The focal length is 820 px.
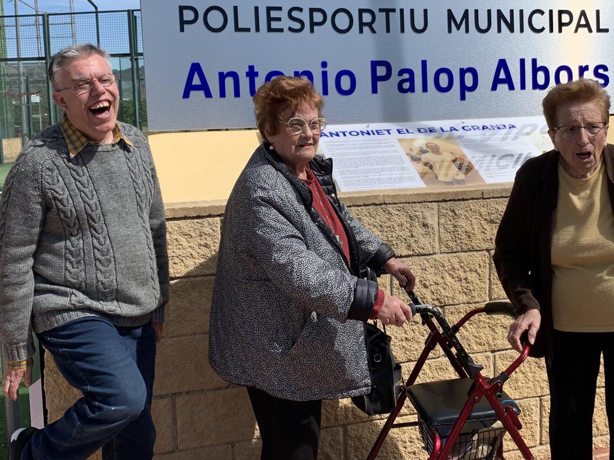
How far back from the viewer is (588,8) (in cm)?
449

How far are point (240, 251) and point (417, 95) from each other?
6.38 ft

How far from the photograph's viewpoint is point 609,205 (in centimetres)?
280

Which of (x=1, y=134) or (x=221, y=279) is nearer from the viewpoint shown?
(x=221, y=279)

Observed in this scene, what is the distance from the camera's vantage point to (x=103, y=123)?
109 inches

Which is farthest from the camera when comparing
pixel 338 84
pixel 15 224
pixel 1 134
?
pixel 1 134

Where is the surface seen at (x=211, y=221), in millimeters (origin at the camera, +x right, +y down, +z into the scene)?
(-382, -35, 3358)

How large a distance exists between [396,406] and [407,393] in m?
0.08

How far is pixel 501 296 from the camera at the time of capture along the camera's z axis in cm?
374

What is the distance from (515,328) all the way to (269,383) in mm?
853

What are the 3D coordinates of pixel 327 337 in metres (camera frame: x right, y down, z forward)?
(0.07, 0.36, 2.80)

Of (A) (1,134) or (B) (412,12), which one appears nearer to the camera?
(B) (412,12)

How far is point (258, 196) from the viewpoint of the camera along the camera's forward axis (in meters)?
2.68

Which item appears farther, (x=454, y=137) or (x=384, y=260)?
(x=454, y=137)

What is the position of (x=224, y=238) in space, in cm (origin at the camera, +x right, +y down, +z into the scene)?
(-29, 3, 292)

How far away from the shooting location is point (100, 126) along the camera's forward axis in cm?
275

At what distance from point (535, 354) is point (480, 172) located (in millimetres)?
1303

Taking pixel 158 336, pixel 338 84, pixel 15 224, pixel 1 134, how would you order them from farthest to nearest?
pixel 1 134 → pixel 338 84 → pixel 158 336 → pixel 15 224

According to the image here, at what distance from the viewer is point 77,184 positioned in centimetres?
271

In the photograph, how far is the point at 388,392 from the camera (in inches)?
115

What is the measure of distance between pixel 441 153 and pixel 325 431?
58.8 inches

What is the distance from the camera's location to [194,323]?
3.39 m

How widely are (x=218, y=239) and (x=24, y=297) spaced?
35.3 inches
